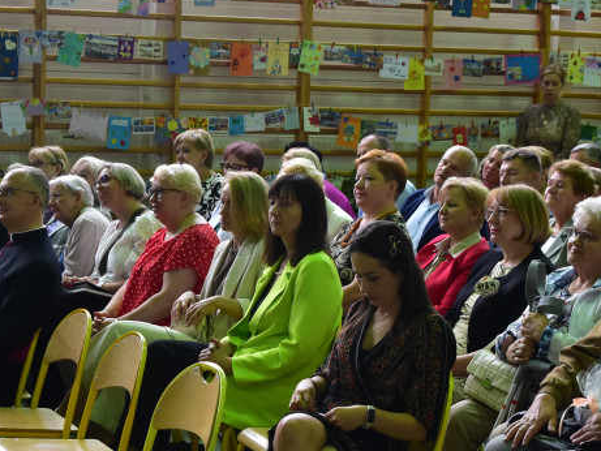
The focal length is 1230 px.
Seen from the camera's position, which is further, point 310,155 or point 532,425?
point 310,155

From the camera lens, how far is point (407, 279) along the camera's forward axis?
11.2 ft

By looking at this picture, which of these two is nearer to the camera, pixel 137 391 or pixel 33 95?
pixel 137 391

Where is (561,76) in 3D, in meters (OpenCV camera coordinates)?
(1.98, -1.13, 9.52)

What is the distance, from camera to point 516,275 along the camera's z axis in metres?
4.30

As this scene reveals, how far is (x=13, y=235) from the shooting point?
15.0 feet

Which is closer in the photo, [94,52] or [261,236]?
[261,236]

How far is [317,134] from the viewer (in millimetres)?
9350

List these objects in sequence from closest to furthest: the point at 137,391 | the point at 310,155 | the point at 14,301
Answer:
the point at 137,391
the point at 14,301
the point at 310,155

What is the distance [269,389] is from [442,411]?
2.65ft

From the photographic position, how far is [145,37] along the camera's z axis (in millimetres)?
8914

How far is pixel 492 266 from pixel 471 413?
62 cm

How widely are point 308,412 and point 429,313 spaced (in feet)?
1.46

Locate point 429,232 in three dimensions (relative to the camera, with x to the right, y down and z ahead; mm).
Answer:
(608, 35, 5858)

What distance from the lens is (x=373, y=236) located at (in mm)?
3431

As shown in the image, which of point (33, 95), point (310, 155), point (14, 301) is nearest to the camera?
point (14, 301)

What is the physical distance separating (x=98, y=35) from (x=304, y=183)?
5.04 metres

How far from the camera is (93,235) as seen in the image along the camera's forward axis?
6.00 m

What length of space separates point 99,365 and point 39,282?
58 centimetres

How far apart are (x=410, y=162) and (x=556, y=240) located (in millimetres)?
4798

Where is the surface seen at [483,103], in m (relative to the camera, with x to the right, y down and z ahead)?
(1.45, -0.97, 9.93)

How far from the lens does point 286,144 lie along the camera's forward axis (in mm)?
9306

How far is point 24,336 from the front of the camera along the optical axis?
4.38 m
